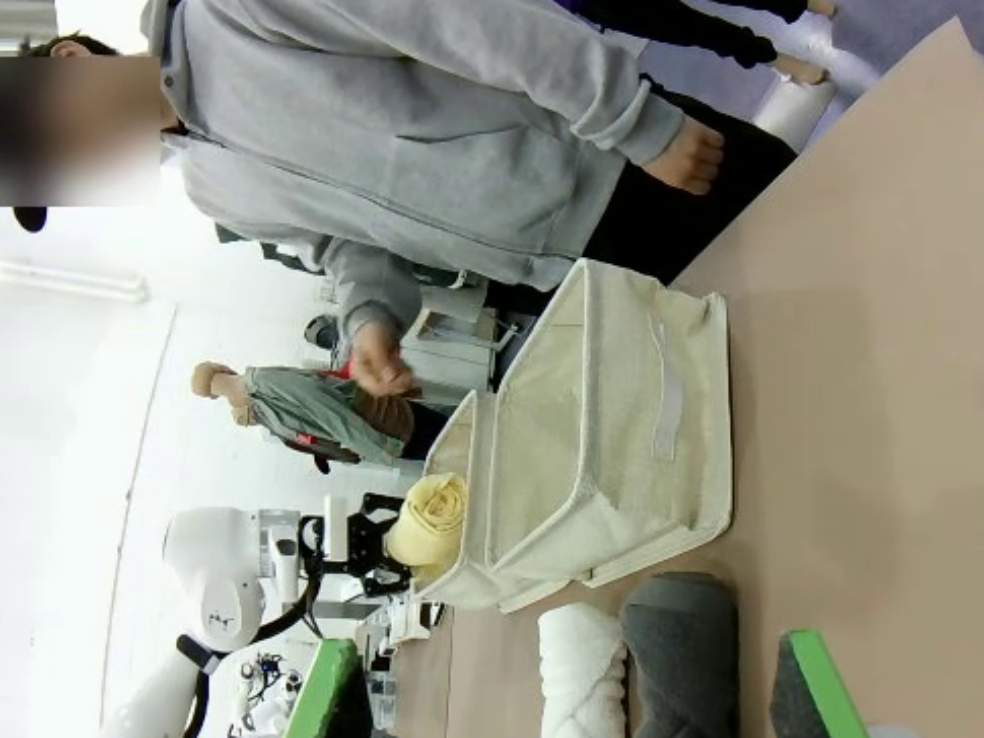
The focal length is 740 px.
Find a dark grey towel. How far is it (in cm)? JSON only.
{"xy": [678, 619], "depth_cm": 50.8}
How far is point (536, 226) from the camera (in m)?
0.829
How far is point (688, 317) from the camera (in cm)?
61.5
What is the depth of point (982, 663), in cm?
32.8
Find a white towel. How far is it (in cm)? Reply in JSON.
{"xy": [585, 722], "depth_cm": 61.7}
